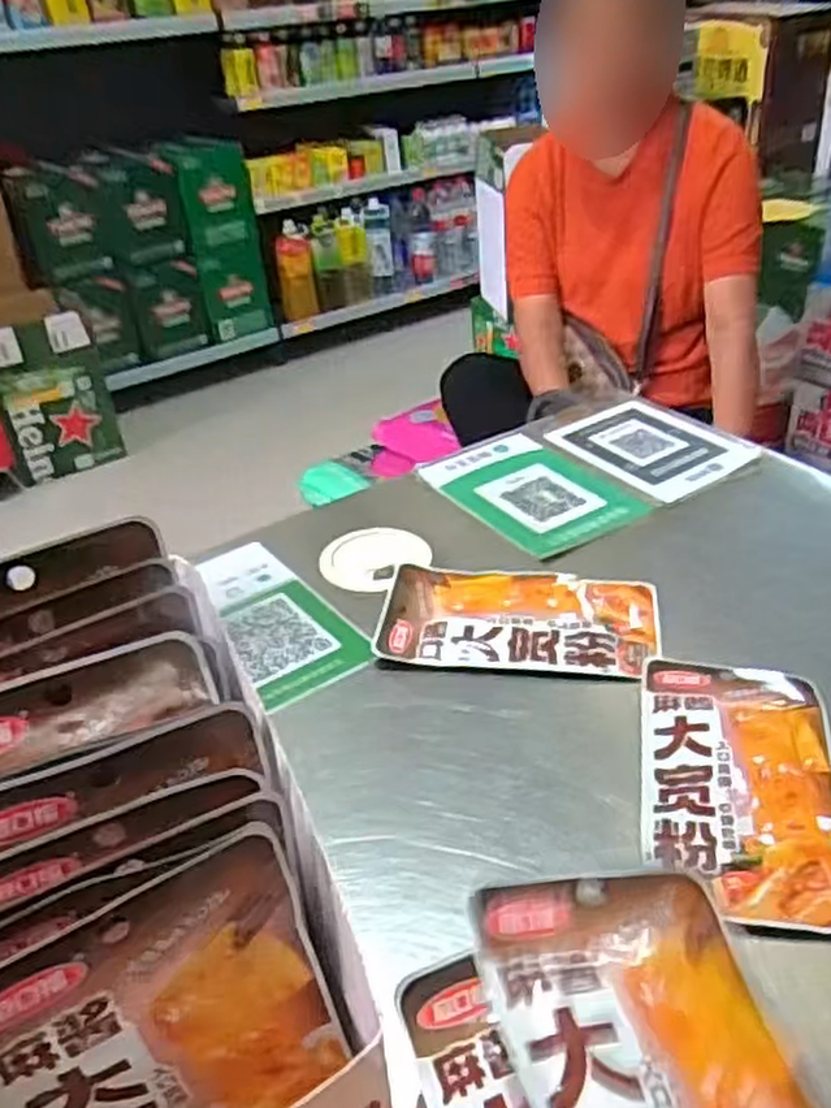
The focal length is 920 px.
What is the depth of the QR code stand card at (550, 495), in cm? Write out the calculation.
Endpoints: (418, 472), (653, 509)
Real size ~ 16.6 cm
Size in the image = sqrt((653 - 418)**2 + (509 - 472)**2) = 238 px
Depth = focal length * real size / size in the image = 920 * 16.6 / 238 = 64.2 cm
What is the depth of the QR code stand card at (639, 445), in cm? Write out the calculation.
Endpoints: (543, 433), (760, 453)
Real size ~ 16.3 cm
Size in the image = sqrt((760 - 543)**2 + (453 - 433)**2) = 218 px
Depth = focal length * real size / size in the image = 920 * 16.3 / 218 = 68.8 cm
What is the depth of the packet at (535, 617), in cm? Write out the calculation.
Endpoints: (381, 615), (661, 631)
Real size ~ 15.8 cm
Size in the image = sqrt((661 - 381)**2 + (631 - 615)**2) = 280 px
Depth = focal length * real size / size in the image = 920 * 15.8 / 280 = 51.9 cm
